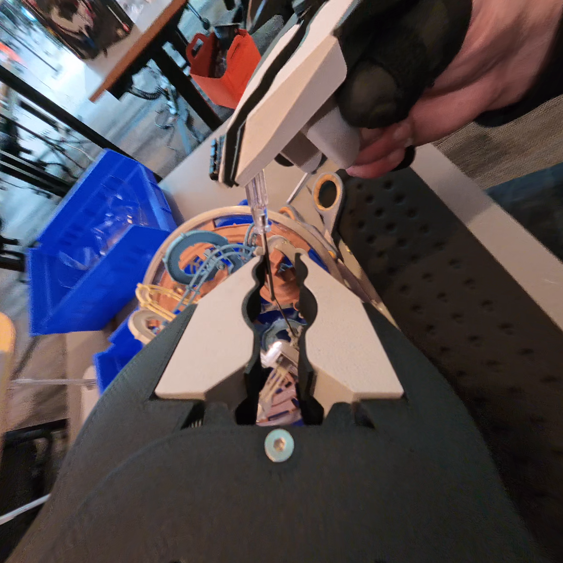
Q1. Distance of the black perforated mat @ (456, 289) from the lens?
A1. 21.3 centimeters

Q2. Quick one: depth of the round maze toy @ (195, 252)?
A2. 20.9 centimeters

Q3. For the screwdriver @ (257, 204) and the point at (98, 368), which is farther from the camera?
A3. the point at (98, 368)

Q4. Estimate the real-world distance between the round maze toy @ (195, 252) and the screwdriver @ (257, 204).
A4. 10.7 centimeters

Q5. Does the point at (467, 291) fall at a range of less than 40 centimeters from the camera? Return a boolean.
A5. true

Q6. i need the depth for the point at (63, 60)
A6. 379.7 centimeters

